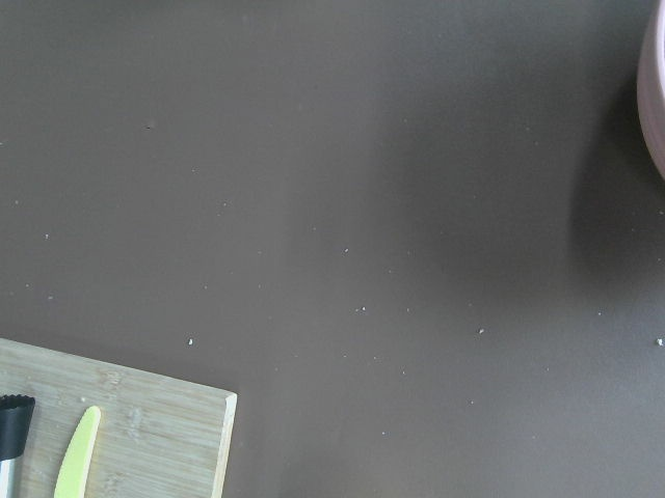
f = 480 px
> What depth does the camera see the spot at pixel <387, 305> at? Tell me briefly.
Roughly 309 mm from the viewpoint.
> how far is it the spot at pixel <282, 479> to the spot at pixel <200, 109>
Tell me briefly.
Just about 262 mm.
> is the camera less than 150 mm away from the spot at pixel <58, 282>
(Y/N)
N
